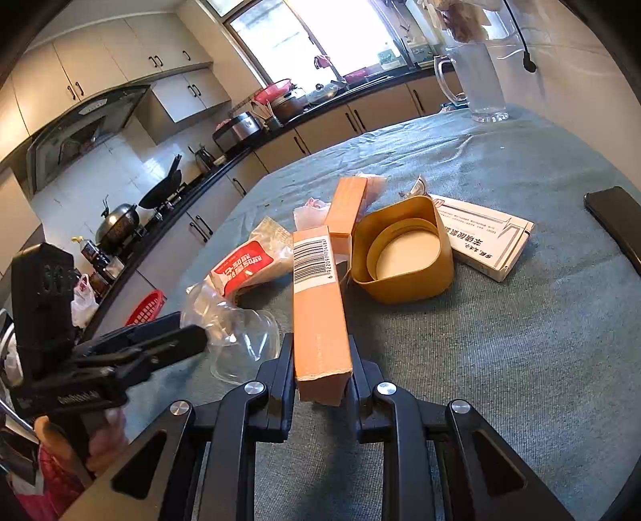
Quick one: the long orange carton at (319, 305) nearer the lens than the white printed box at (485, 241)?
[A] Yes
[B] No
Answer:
A
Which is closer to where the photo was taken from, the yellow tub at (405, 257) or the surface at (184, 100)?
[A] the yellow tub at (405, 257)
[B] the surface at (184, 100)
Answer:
A
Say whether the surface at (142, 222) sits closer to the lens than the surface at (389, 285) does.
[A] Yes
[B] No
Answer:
B
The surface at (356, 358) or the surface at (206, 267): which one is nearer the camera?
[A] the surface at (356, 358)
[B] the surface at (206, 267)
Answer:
A
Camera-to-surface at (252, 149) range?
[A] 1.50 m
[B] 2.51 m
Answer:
A
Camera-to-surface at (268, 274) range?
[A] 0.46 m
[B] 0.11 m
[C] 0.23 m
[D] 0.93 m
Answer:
C
